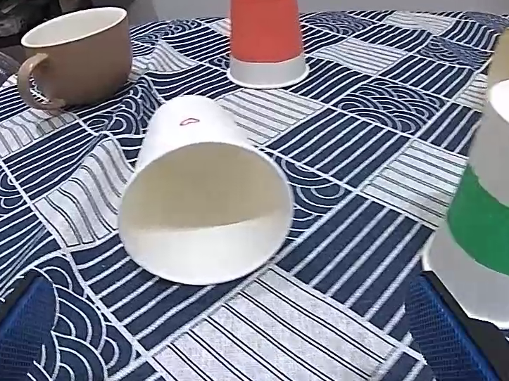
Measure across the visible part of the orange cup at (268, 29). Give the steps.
True span ≈ 5.9 cm
Edge pixels: (230, 29), (300, 29)
Apparent span = 300 − 230 = 70 px
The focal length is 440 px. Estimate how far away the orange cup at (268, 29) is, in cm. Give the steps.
Depth = focal length × true span ÷ apparent span = 440 × 5.9 ÷ 70 = 37.1 cm
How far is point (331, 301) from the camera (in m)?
0.180
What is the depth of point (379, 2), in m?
0.987
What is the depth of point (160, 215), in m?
0.191
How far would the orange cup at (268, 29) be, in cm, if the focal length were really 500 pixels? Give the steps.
Depth = focal length × true span ÷ apparent span = 500 × 5.9 ÷ 70 = 42.1 cm
